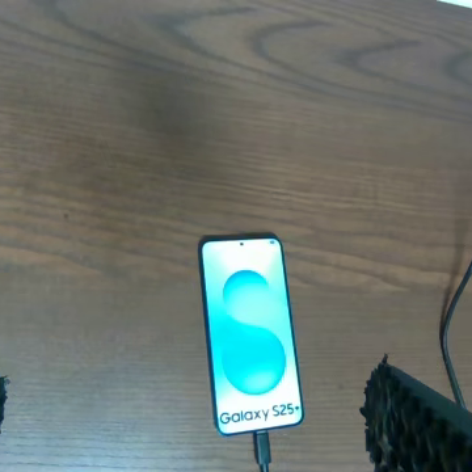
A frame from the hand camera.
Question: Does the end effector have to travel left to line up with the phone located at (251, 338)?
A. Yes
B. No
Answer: B. No

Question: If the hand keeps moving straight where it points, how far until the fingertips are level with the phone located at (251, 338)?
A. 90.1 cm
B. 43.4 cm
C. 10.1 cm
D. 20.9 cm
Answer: D. 20.9 cm

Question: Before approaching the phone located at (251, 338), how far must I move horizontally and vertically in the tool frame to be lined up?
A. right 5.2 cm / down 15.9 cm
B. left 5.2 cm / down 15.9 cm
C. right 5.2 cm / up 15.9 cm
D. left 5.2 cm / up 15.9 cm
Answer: A. right 5.2 cm / down 15.9 cm

